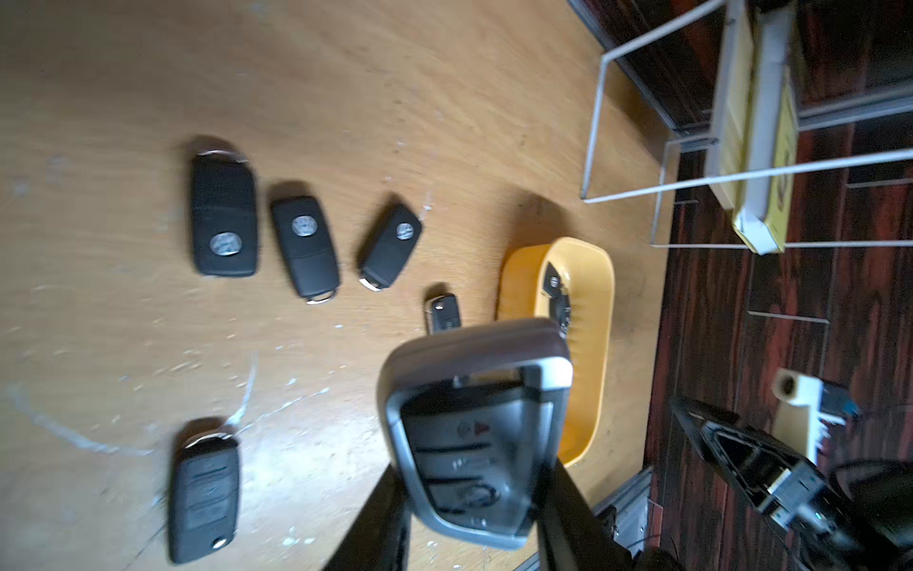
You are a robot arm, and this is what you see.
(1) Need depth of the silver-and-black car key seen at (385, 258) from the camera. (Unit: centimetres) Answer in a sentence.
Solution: The silver-and-black car key seen at (385, 258) sits 25.6 cm from the camera.
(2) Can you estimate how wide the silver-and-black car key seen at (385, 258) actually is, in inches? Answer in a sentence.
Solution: The width of the silver-and-black car key seen at (385, 258) is 1.2 in.
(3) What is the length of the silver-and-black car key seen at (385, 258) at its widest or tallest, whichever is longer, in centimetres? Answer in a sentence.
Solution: In real life, the silver-and-black car key seen at (385, 258) is about 6.9 cm long.
